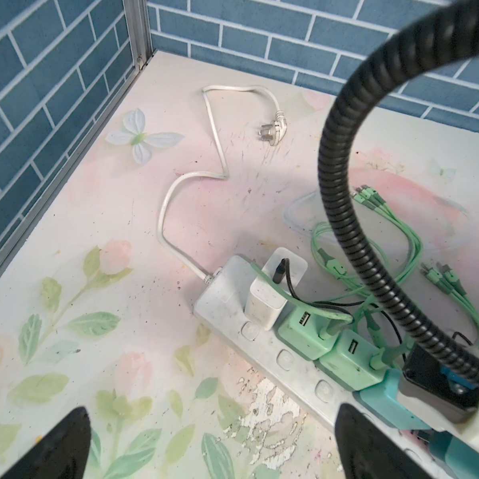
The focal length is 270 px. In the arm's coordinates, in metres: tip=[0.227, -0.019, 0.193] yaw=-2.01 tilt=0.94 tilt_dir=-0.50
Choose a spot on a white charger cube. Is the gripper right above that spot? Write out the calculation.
White charger cube: pixel (264, 305)
Spot straight below the gripper: (191, 412)
Gap right in the picture ≈ 0.057 m
Gap up in the picture ≈ 0.074 m
Picture right, in the arm's axes = (cos(yaw), sin(yaw)) = (cos(-2.01), sin(-2.01)) = (-0.425, -0.905)
Picture up, in the arm's axes = (-sin(yaw), cos(yaw)) = (0.905, -0.425)
Move = gap right · picture right + gap up · picture up = 0.057 · (-0.425, -0.905) + 0.074 · (0.905, -0.425) = (0.043, -0.083) m
Goal = tip + move = (0.227, -0.019) + (0.043, -0.083) = (0.270, -0.102) m
Length of the move = √(0.043² + (-0.083)²) = 0.093 m
Lined up (within 0.02 m)? 0.093 ≥ 0.02, so no
